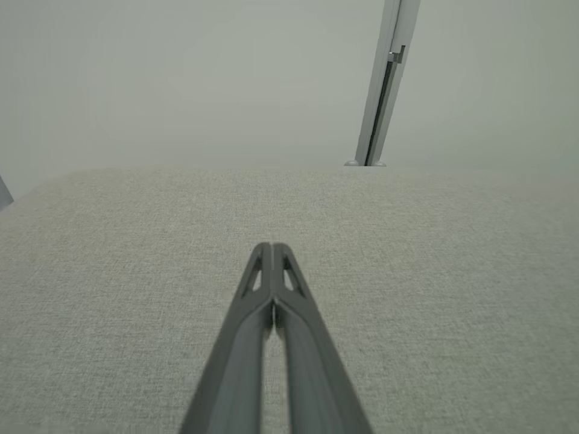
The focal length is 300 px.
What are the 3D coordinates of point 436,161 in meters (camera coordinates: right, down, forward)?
(0.389, -0.148, 0.799)

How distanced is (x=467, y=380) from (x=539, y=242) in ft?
0.632

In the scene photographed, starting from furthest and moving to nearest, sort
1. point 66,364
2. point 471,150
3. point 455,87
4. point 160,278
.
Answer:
point 471,150
point 455,87
point 160,278
point 66,364

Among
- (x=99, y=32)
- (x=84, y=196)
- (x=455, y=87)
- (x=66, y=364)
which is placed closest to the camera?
(x=66, y=364)

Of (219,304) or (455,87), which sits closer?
(219,304)

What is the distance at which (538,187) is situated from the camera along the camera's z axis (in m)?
0.412

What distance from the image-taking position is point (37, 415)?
5.81 inches

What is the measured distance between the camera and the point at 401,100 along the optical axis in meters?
0.710

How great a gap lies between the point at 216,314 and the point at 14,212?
310 millimetres

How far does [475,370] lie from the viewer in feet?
0.598

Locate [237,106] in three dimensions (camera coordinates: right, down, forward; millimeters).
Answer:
(-122, -261, 701)

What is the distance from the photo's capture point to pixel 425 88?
69.6 centimetres

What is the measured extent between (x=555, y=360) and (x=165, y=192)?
38.6 centimetres

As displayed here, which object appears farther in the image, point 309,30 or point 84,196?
point 309,30

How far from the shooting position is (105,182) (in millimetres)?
385

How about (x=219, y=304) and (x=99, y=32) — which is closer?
(x=219, y=304)

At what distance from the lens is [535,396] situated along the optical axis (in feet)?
0.561

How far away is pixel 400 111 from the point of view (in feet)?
2.377

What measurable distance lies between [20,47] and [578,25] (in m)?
1.199

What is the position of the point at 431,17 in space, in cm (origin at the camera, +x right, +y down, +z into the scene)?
(29.1, -41.0, 61.8)

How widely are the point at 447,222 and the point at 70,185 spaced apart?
1.538 feet

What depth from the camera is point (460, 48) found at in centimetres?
65.0

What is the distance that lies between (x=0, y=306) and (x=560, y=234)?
20.07 inches
